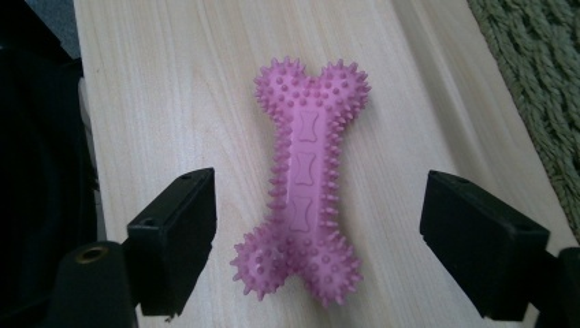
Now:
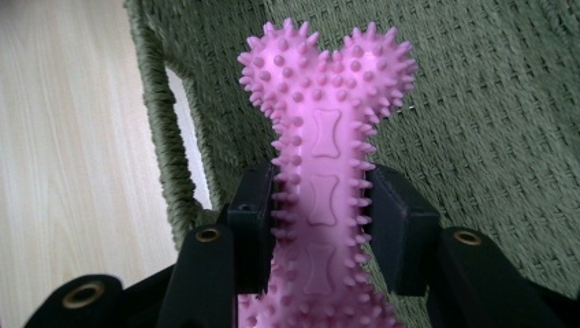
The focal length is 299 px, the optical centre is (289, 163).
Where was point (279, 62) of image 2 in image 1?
moved
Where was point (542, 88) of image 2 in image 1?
out of view
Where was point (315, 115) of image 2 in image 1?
moved
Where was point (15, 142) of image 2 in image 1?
[138, 20]
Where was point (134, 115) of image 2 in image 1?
out of view
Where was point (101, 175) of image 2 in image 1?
hidden
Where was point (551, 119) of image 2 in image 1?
out of view
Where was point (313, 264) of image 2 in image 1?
moved
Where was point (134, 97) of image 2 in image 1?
out of view
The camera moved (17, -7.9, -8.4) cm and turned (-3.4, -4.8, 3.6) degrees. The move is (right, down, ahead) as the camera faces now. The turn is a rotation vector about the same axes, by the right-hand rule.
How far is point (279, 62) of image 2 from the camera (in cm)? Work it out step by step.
In image 1: it moved, so can't triangulate
Estimated depth ≈ 7.7 cm
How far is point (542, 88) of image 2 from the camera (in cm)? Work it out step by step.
In image 1: out of view, so can't triangulate
Estimated depth ≈ 21.1 cm
